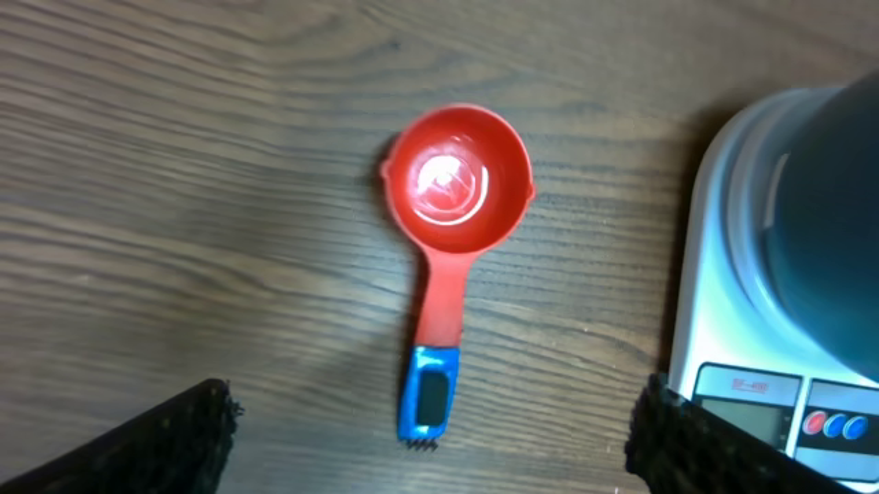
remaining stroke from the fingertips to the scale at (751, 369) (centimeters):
11
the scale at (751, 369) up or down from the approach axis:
down
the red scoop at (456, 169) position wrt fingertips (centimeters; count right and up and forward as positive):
[+1, +2, +13]
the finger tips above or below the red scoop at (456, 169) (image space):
below
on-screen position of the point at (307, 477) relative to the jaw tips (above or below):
below
